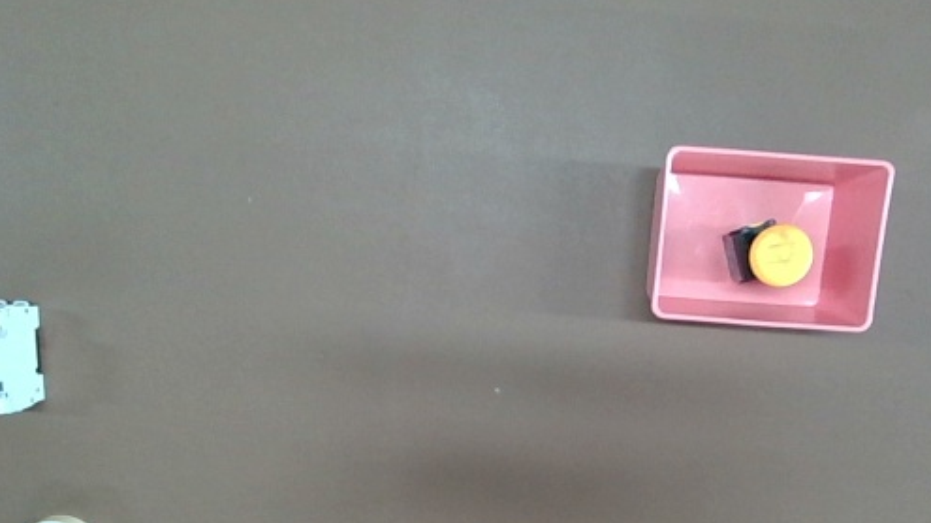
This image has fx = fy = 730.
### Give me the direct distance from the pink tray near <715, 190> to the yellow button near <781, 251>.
Looks like 92 millimeters.

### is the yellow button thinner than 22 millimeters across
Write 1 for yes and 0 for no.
0

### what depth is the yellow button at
It's about 453 millimeters away.

